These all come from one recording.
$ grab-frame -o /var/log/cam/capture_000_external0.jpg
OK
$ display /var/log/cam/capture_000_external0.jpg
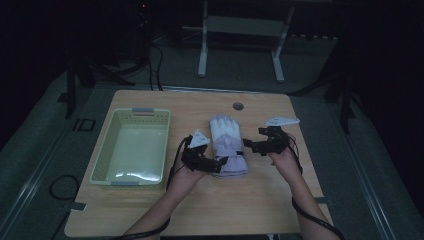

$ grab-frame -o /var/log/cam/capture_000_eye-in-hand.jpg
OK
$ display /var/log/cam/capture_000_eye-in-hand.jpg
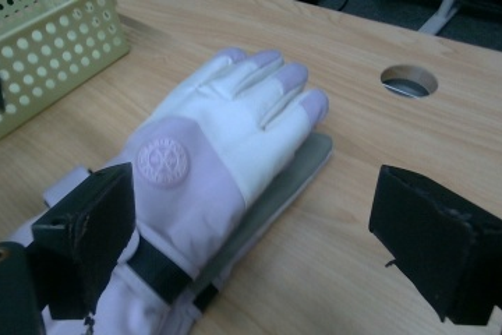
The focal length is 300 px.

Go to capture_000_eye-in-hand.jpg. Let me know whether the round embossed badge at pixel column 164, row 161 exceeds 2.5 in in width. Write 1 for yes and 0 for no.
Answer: 0
